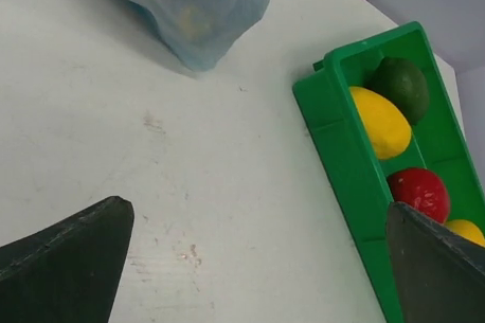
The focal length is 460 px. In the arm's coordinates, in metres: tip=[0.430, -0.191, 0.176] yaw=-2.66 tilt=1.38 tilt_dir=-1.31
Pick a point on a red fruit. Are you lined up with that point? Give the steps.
Red fruit: at (415, 183)
Spot straight below the gripper: (45, 261)
Offset right in the image ≈ 0.330 m
Offset up in the image ≈ 0.118 m
Image right, in the arm's axes = (cos(yaw), sin(yaw)) = (cos(-2.66), sin(-2.66)) = (-0.886, -0.463)
Image up, in the arm's axes = (-sin(yaw), cos(yaw)) = (0.463, -0.886)
Move = offset right × image right + offset up × image up = 0.330 × (-0.886, -0.463) + 0.118 × (0.463, -0.886) = (-0.238, -0.257) m
Target = tip + move = (0.430, -0.191) + (-0.238, -0.257) = (0.192, -0.448) m
Distance to move = √((-0.238)² + (-0.257)²) = 0.350 m
Lined up (within 0.02 m)? 0.350 ≥ 0.02, so no
